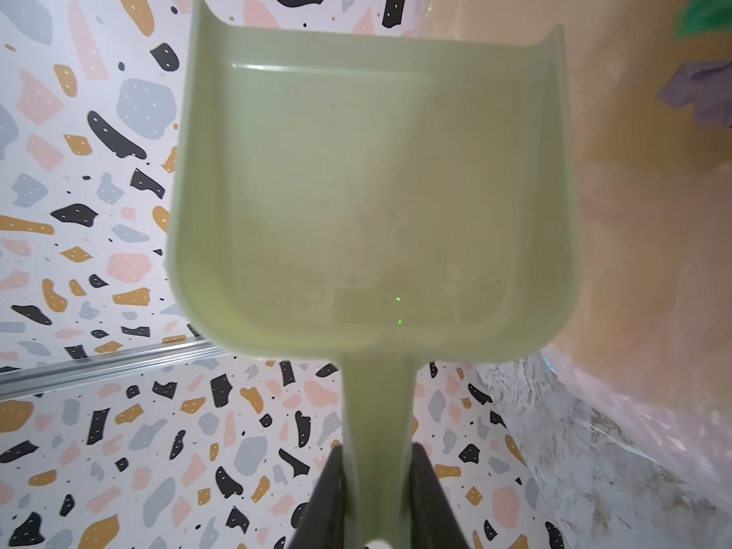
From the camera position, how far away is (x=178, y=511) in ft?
1.570

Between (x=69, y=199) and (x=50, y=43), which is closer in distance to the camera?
(x=50, y=43)

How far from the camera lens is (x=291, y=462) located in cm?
53.7

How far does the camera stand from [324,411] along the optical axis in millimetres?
596

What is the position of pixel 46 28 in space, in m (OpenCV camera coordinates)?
(-0.280, -0.202, 0.290)

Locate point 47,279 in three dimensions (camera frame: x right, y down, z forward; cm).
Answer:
(-44.7, 0.7, 44.6)

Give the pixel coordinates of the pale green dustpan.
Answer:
(369, 190)

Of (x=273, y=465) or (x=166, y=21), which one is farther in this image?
(x=273, y=465)

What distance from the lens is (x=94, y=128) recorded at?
34.8 centimetres

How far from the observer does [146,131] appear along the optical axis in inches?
14.27

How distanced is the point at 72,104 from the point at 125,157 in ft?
0.193

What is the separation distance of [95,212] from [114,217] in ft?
0.061

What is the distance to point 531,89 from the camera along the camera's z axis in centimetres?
11.6

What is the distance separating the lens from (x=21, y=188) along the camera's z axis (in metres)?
0.365

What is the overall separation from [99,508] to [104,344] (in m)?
0.242

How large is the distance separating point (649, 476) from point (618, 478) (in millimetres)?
41

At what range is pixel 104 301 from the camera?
0.497 meters

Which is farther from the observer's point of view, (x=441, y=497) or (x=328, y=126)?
(x=328, y=126)
